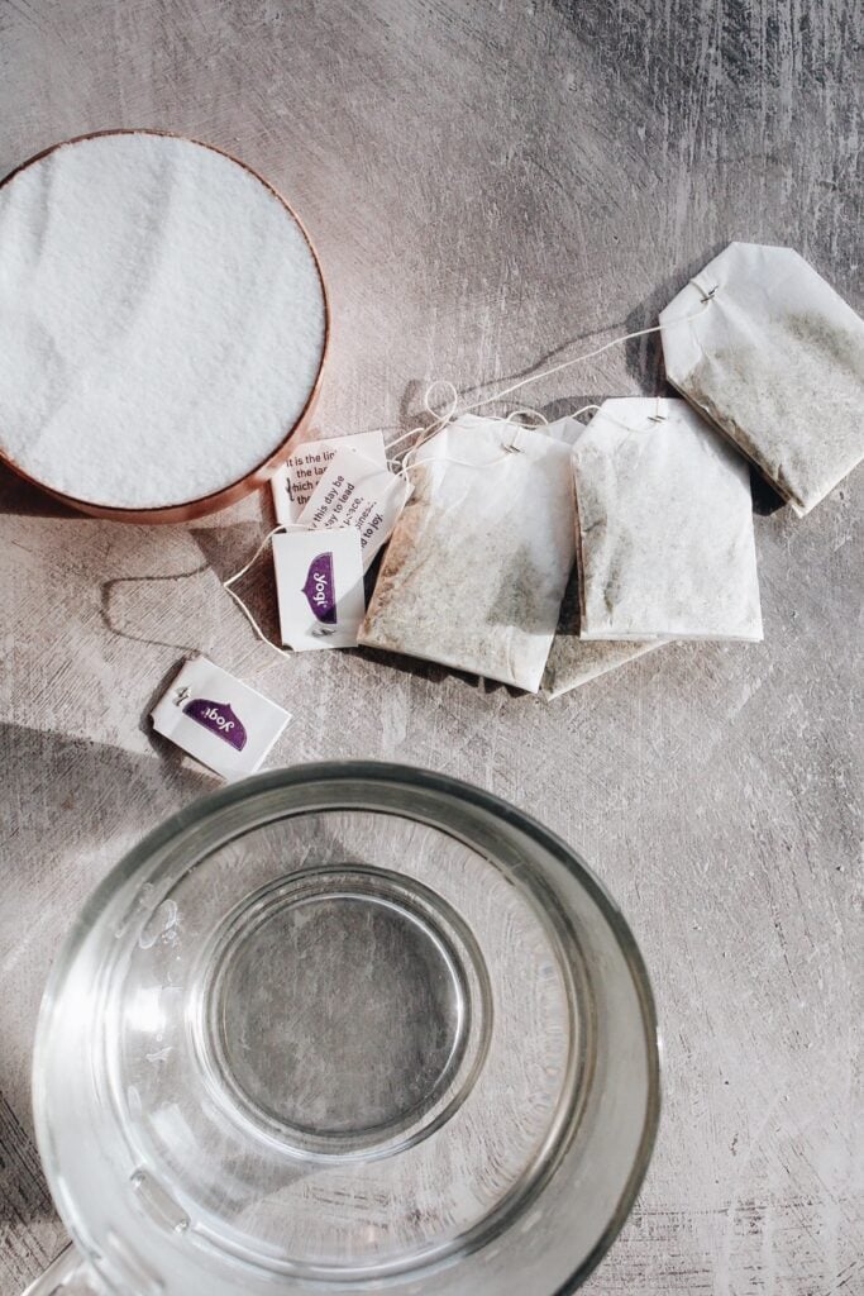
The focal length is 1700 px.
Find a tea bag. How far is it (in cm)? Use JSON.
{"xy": [478, 552], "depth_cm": 43.9}
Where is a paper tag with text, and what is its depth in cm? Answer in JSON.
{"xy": [219, 719], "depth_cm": 43.6}
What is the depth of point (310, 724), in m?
0.440
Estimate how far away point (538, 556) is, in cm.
43.9
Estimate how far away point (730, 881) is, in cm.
44.3
